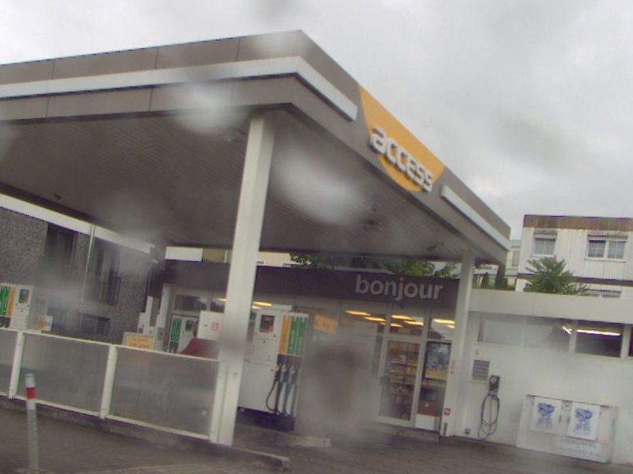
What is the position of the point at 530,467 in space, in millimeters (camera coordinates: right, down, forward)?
(4182, 4339, 15176)

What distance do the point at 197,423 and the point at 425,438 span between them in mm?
9300

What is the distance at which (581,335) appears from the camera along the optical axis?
2065 cm

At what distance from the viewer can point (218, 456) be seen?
943cm

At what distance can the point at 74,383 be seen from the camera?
10886 millimetres

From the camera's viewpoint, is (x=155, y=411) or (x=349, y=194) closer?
(x=155, y=411)

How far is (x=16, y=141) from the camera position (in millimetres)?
14553

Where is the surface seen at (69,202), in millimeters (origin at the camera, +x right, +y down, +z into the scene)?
(-6185, -829, 19413)

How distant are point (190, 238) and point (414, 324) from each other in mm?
6726

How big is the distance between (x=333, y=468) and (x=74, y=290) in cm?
1894

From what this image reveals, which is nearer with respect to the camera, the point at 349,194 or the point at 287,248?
the point at 349,194

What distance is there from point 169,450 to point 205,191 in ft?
24.6

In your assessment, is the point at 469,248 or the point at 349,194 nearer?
the point at 349,194

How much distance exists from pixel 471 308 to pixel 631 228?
25.2 metres

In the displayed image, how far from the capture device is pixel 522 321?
723 inches

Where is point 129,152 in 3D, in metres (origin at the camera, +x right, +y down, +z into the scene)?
(-3.36, -1.45, 14.11)

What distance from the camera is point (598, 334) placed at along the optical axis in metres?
19.6

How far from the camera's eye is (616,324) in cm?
1712

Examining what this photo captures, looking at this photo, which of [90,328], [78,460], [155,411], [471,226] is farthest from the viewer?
[90,328]

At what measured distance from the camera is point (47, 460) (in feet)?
25.8

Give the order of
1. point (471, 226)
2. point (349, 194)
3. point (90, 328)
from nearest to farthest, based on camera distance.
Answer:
point (349, 194)
point (471, 226)
point (90, 328)

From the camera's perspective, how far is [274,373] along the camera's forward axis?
13359 millimetres

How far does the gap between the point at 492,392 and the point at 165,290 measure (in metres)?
10.2
